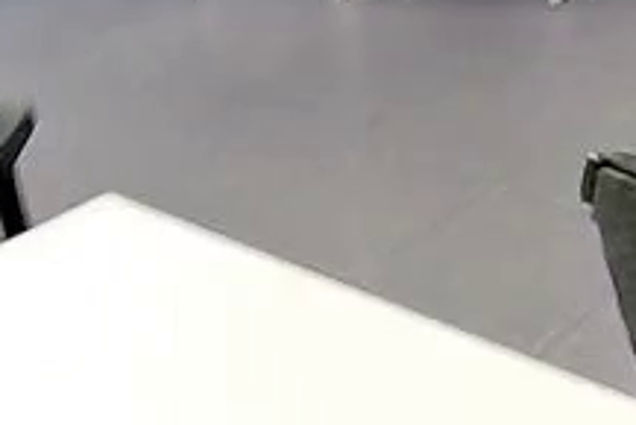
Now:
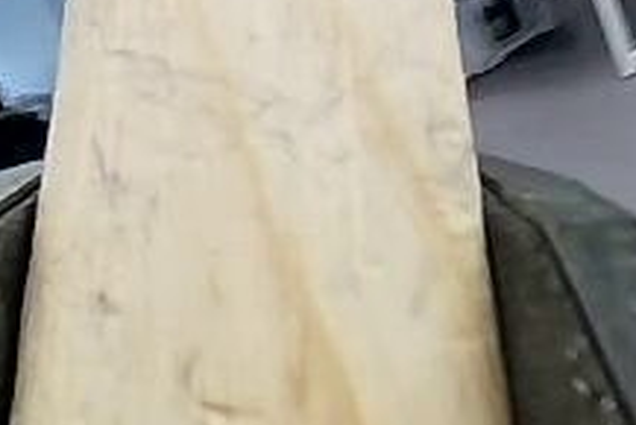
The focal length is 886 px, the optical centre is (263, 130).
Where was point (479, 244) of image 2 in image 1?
moved
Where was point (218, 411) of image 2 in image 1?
out of view
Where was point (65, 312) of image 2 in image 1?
moved
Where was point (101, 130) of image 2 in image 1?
moved
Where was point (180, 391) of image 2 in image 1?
out of view
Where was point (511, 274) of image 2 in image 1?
on the gripper
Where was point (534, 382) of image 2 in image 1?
on the gripper
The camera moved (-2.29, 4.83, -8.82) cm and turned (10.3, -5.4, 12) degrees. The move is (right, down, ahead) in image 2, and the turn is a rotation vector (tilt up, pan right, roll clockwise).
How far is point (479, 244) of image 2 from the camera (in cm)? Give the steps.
Same point in image 1: it moved, so can't triangulate
Estimated depth ≈ 7.6 cm
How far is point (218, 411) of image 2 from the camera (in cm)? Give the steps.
Same point in image 1: out of view, so can't triangulate
Estimated depth ≈ 6.9 cm
